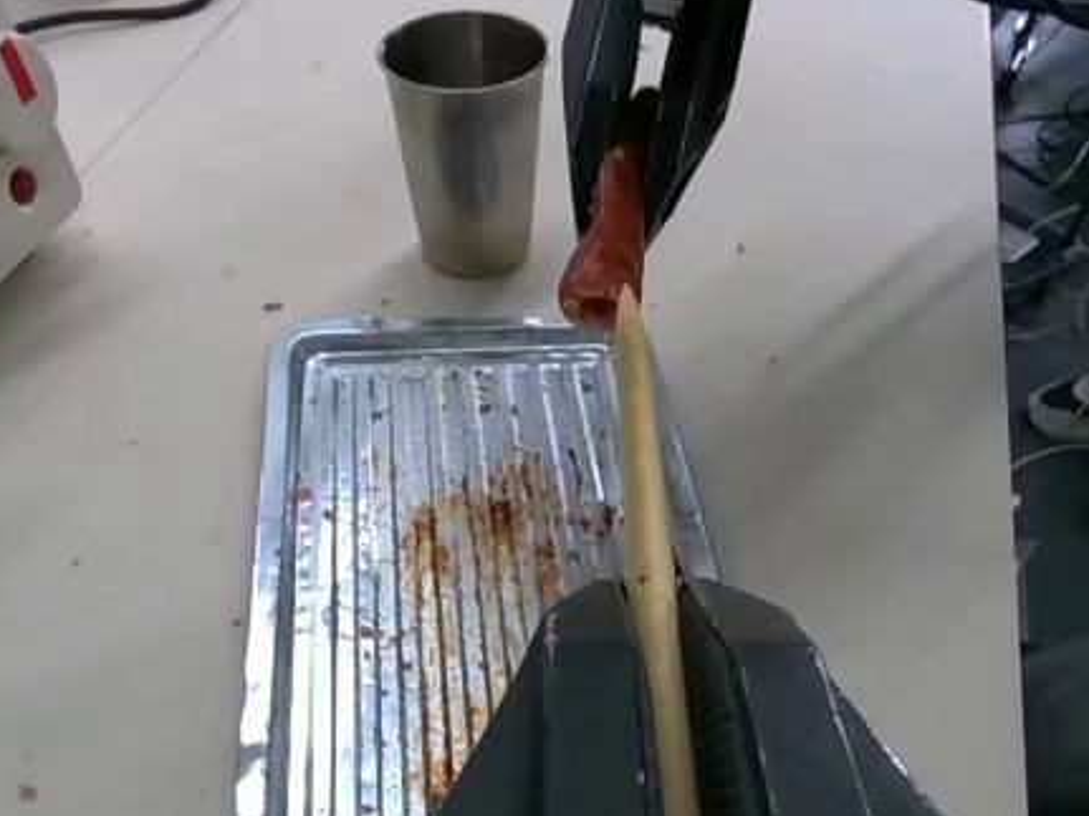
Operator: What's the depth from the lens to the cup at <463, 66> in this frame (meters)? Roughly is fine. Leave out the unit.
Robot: 0.38
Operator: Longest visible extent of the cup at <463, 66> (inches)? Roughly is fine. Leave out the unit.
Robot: 4
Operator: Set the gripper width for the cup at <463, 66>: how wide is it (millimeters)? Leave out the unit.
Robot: 50
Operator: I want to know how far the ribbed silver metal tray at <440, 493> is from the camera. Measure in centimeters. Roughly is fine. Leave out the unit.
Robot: 32
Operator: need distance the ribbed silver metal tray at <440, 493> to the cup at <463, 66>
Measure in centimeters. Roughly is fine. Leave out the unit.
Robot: 18
